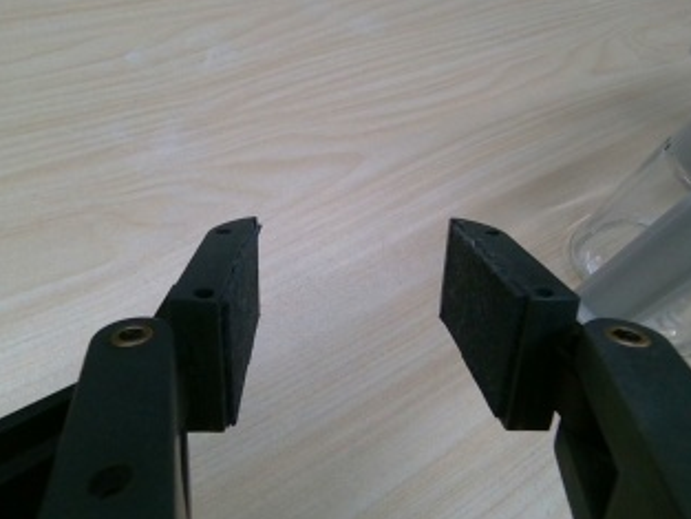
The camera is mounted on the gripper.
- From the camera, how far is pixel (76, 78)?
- 9.3 inches
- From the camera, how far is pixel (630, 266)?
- 6.4 inches
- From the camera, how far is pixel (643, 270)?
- 6.3 inches
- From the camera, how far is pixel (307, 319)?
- 7.4 inches
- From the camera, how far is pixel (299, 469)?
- 6.1 inches
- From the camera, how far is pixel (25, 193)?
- 7.6 inches
